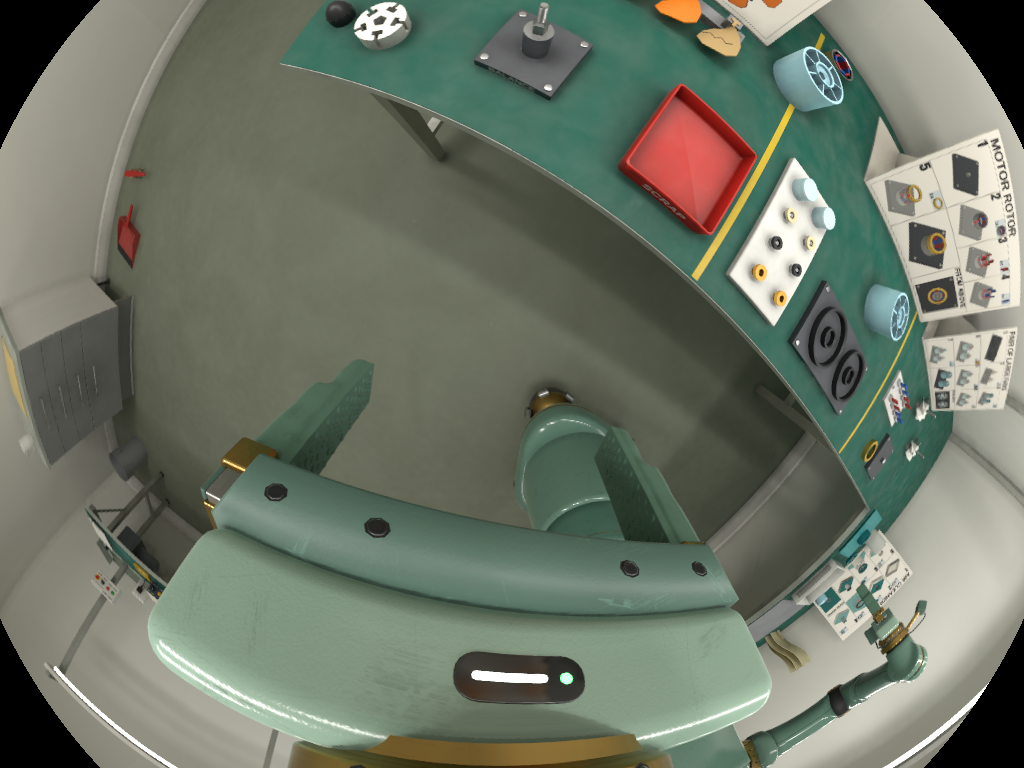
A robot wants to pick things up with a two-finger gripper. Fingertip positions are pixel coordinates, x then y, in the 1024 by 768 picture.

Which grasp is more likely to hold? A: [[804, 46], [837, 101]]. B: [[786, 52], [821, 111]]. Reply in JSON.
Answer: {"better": "B", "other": "slips"}

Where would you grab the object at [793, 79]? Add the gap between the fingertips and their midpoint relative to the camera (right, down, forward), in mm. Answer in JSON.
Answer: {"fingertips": [[788, 51], [822, 110]], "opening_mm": 90, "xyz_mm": [380, -392, 184]}

